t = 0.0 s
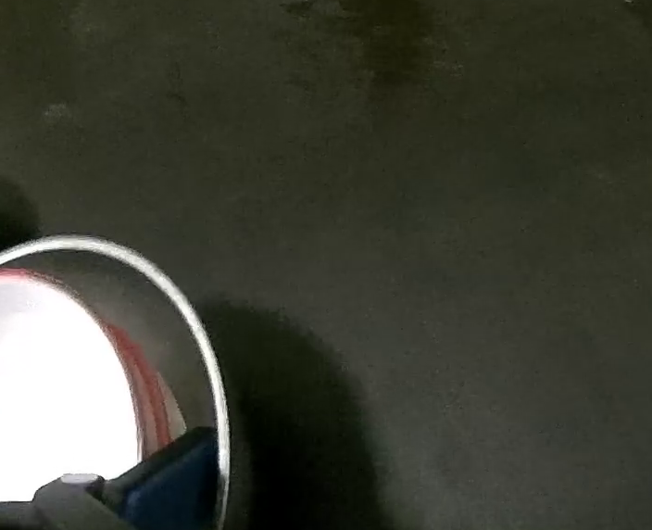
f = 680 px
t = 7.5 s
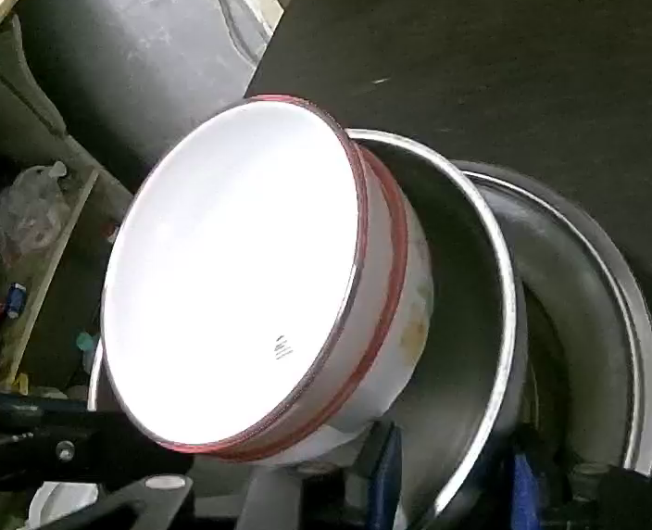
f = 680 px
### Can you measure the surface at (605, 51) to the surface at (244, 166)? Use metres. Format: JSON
{"result_m": 0.196}

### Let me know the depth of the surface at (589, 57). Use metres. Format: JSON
{"result_m": 0.275}

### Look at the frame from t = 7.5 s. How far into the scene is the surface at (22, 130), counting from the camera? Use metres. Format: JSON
{"result_m": 1.164}

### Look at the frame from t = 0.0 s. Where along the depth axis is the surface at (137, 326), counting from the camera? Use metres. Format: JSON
{"result_m": 0.157}

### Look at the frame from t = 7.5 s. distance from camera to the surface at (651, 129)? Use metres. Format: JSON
{"result_m": 0.239}

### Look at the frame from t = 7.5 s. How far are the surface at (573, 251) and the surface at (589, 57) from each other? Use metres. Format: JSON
{"result_m": 0.149}

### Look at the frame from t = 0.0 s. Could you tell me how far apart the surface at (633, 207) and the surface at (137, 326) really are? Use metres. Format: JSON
{"result_m": 0.151}

